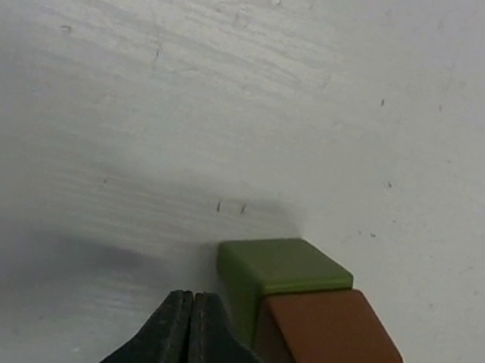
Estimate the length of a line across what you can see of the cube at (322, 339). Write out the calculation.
Real span ≈ 3.4 cm
Opposite edges: (255, 345), (388, 335)
Span in the image = √((388 − 255)² + (345 − 335)²) = 133 px
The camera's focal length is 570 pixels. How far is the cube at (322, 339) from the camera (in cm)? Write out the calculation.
Depth = focal length × real span ÷ span in the image = 570 × 3.4 ÷ 133 = 14.6 cm
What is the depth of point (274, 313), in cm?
14.4
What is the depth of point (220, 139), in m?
0.162
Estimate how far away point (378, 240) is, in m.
0.197
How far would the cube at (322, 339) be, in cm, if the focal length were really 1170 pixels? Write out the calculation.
Depth = focal length × real span ÷ span in the image = 1170 × 3.4 ÷ 133 = 29.9 cm
